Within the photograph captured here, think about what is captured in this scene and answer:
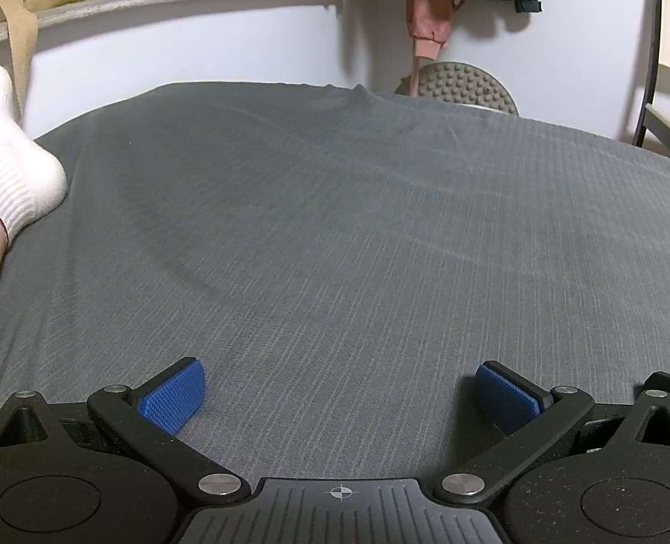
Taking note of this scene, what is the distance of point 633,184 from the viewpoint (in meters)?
0.34

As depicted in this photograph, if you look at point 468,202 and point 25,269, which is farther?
point 468,202

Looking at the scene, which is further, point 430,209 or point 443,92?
point 443,92

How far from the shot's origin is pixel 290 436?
0.482ft

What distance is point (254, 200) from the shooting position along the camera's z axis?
0.28 m

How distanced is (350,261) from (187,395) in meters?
0.13

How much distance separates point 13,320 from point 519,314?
0.888 ft

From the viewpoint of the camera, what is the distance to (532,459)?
0.231 ft

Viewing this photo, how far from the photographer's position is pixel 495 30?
4.307 ft

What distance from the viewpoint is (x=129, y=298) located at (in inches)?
7.72

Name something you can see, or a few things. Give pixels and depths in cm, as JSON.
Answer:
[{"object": "grey bed", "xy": [370, 224], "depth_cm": 26.3}]

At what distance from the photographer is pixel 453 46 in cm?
142.0

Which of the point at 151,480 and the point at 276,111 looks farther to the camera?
the point at 276,111

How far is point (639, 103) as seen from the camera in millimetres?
1219

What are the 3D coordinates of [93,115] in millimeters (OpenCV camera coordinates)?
(-302, -193, 432)

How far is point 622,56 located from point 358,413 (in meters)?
1.71

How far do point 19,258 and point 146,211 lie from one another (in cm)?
9.5

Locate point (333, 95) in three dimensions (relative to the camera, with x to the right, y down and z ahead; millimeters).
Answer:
(-3, -213, 472)
